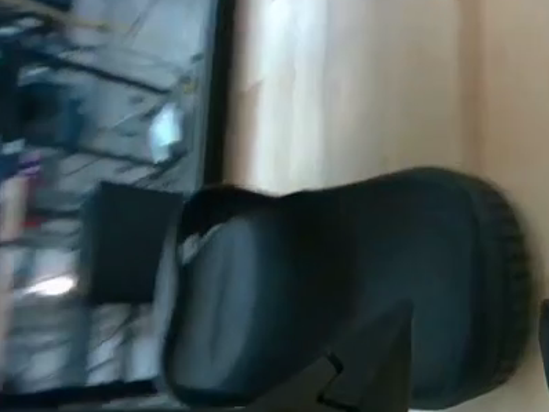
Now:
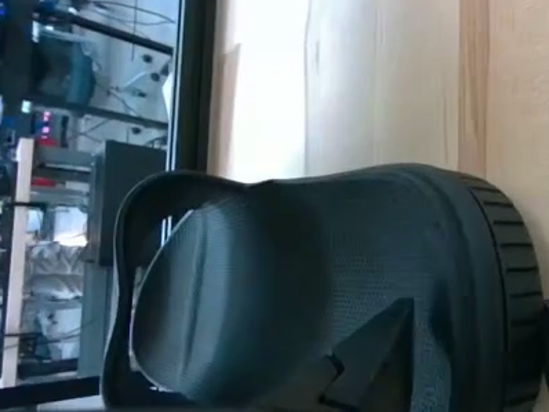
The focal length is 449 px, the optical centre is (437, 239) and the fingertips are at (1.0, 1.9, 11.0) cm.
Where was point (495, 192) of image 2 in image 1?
[496, 190]
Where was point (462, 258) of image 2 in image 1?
[477, 250]
